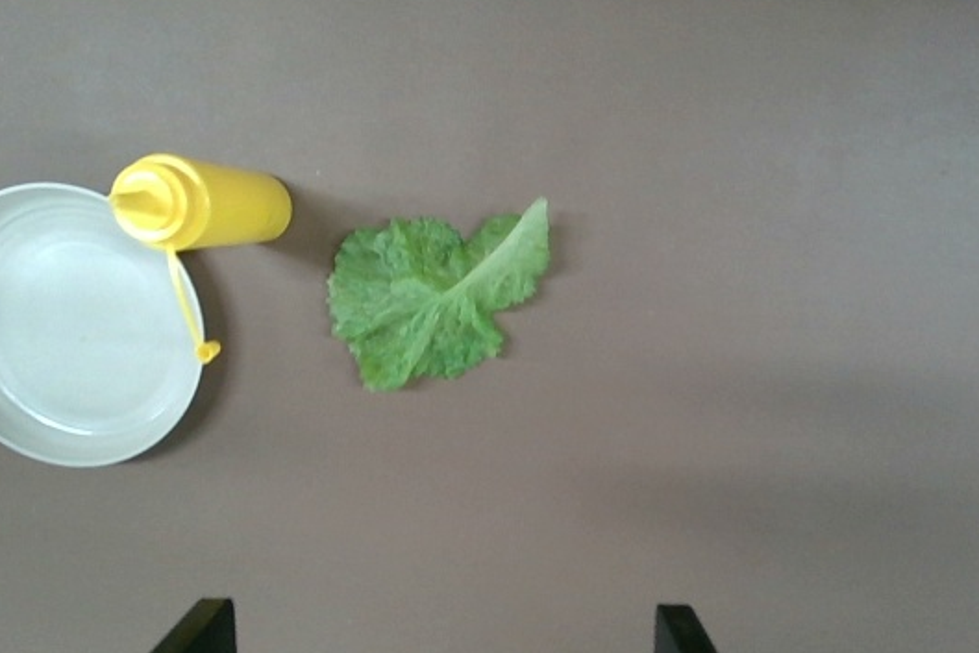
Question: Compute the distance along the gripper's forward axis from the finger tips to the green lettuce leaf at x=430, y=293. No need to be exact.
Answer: The green lettuce leaf at x=430, y=293 is 32 centimetres ahead.

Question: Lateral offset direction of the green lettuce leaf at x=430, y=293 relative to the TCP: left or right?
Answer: Confirmed: left.

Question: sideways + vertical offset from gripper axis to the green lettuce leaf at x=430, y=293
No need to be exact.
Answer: It's 3 centimetres to the left and 7 centimetres up.

